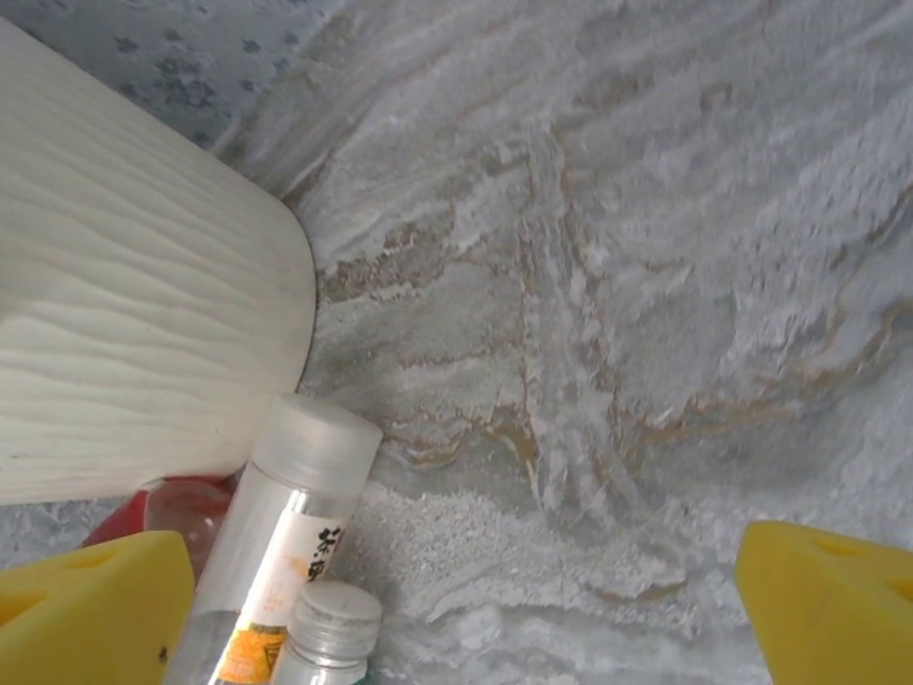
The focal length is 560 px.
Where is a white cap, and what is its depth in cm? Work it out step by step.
Position in the image: (315, 445)
Opposite edges: (264, 427), (370, 465)
Apparent span = √((370 − 264)² + (465 − 427)²) = 113 px
True span ≈ 5.5 cm
Depth = focal length × true span ÷ apparent span = 560 × 5.5 ÷ 113 = 27.3 cm
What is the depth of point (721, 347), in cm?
22.3
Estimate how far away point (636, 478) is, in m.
0.228
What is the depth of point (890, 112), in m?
0.210
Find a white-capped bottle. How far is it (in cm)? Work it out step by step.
Position in the image: (334, 627)
Opposite edges: (287, 628), (371, 650)
Apparent span = √((371 − 287)² + (650 − 628)²) = 87 px
True span ≈ 3.8 cm
Depth = focal length × true span ÷ apparent span = 560 × 3.8 ÷ 87 = 24.5 cm
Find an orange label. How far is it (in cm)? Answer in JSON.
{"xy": [248, 660], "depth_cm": 25.3}
